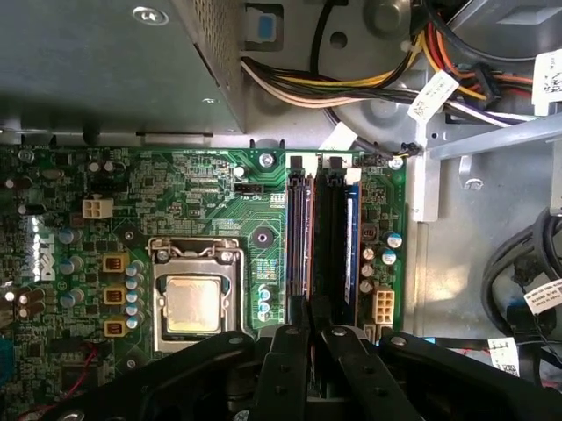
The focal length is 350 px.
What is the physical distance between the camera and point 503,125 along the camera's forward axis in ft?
0.58

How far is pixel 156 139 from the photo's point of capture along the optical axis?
19.4cm

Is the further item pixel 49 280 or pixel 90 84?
pixel 49 280

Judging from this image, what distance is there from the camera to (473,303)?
218 mm

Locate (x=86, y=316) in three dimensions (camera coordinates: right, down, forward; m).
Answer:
(-0.112, 0.058, 0.197)

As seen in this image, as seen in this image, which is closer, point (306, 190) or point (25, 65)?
point (25, 65)

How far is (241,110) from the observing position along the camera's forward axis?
0.17m

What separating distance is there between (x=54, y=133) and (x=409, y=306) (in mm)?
234

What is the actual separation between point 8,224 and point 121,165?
7.3cm

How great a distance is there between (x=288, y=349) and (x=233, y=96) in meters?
0.10

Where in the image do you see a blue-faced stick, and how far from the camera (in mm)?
(351, 238), 171 mm

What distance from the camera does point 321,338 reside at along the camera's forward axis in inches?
4.69

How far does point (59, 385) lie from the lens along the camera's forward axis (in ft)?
0.65

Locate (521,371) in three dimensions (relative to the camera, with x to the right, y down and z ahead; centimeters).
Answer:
(12.5, 8.2, 17.9)

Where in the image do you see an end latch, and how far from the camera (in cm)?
[333,163], 17.8 cm

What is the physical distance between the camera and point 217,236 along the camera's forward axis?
0.19m

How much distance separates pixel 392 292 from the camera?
18.9 centimetres

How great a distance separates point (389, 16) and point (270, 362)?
19.9 centimetres
